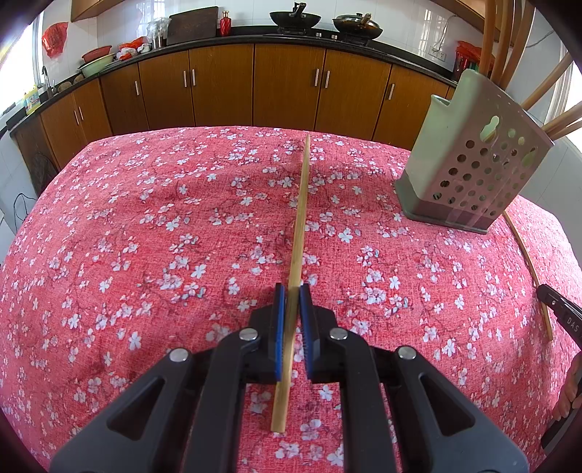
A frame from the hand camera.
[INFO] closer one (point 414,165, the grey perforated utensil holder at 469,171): The grey perforated utensil holder at 469,171
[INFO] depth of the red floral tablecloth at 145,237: 14.0 centimeters
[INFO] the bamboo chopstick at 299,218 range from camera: 16.0 centimeters
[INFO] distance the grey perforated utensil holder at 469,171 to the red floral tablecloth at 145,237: 25.6 centimeters
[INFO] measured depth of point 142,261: 12.8 centimeters
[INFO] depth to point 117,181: 17.7 centimeters
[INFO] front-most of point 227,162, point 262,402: Point 262,402
